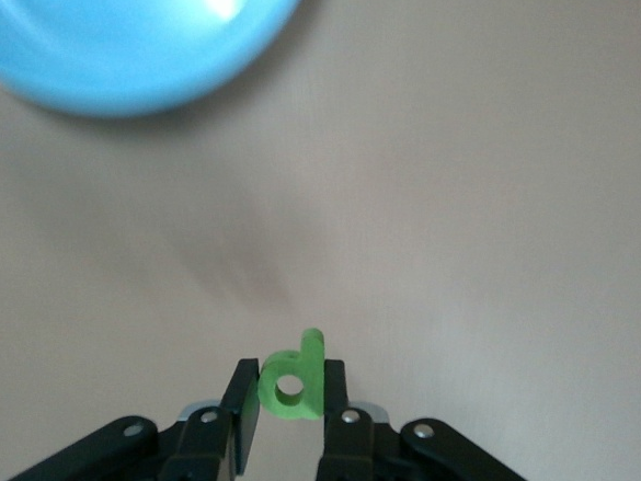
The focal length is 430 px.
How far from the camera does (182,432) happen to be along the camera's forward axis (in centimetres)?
11.6

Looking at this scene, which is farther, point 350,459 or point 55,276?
point 55,276

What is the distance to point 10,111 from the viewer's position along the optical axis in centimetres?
21.3

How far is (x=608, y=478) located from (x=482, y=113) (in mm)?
213

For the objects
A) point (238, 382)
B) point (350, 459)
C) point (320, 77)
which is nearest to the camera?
point (350, 459)

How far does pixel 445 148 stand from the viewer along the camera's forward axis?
21.9cm

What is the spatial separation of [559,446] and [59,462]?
24.4 centimetres

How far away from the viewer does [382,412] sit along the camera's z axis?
0.214 meters

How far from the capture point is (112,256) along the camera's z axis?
22.0 centimetres

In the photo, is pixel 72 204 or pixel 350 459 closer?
pixel 350 459

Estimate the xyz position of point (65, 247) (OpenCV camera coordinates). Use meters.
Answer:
(-0.133, 0.003, 0.219)

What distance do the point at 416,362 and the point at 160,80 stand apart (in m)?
0.190

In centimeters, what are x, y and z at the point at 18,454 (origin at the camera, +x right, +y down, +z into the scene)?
(-16.5, 11.6, 22.8)

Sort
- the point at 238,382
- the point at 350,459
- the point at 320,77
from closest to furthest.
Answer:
1. the point at 350,459
2. the point at 238,382
3. the point at 320,77

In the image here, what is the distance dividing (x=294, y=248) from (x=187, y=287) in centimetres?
6.0

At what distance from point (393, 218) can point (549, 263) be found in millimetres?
87

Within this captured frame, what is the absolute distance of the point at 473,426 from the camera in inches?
9.15

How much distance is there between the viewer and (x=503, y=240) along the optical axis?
8.79 inches

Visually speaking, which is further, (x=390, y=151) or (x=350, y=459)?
(x=390, y=151)

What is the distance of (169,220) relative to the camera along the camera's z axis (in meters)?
0.219

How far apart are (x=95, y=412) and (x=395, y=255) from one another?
0.597 ft

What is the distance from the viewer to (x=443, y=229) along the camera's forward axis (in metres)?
0.222

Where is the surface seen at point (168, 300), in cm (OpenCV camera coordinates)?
(-8.0, 3.2, 22.3)
